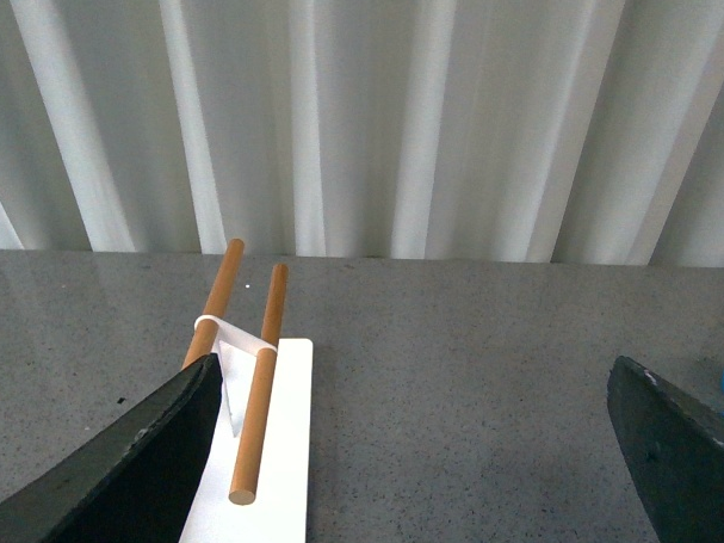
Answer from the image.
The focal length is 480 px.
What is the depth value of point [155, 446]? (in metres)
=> 0.074
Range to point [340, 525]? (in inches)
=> 13.8
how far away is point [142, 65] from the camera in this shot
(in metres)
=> 0.583
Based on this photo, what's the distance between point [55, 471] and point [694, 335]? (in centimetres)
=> 68.0
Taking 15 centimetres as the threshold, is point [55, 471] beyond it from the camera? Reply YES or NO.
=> NO.
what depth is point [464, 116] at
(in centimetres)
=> 59.0
